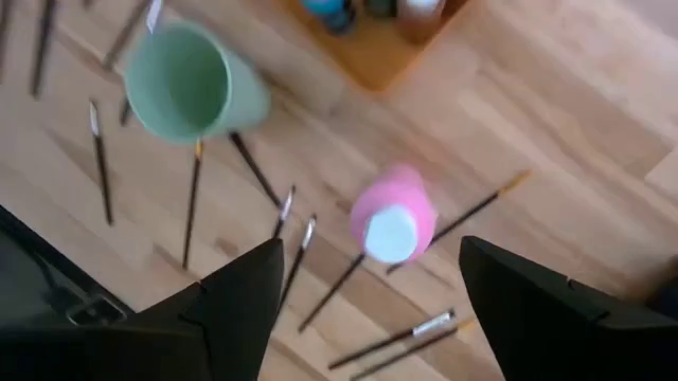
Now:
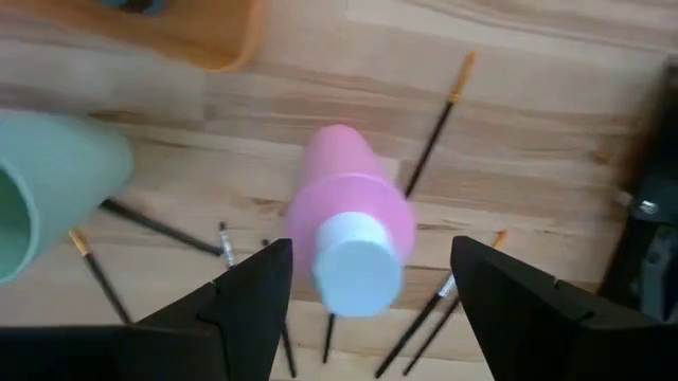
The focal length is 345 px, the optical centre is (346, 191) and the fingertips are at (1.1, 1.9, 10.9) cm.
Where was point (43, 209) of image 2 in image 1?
[228, 115]
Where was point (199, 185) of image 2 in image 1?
[296, 153]
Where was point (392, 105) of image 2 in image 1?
[453, 172]
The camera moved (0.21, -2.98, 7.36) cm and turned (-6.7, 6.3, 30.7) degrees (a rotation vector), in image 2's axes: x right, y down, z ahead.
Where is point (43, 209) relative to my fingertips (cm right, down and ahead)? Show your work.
In image 1: (228, 115)
Lens distortion: small
With the camera's turn undone = (228, 115) rotated by (6.7, -6.3, -30.7) degrees = (147, 156)
Disparity in x = 147 - 43 = 104 px
Pixels from centre = 147 - 346 = -199 px
Depth = (focal length * move right - pixels from centre * move ahead) / disparity = (345 * 0.21 - (-199) * 7.36) / 104 = (72.45 - (-1464.64)) / 104 = 1537.09 / 104 = 14.8 cm
Right of the camera ≈ -13.2 cm
Down from the camera ≈ 0.8 cm
From the fingertips = (right, down, depth) - fingertips = (-13.2, 0.8, 14.8) - (1.1, 1.9, 10.9) = (-14.3, -1.1, 3.9) cm
Is that point where the fingertips would close? no
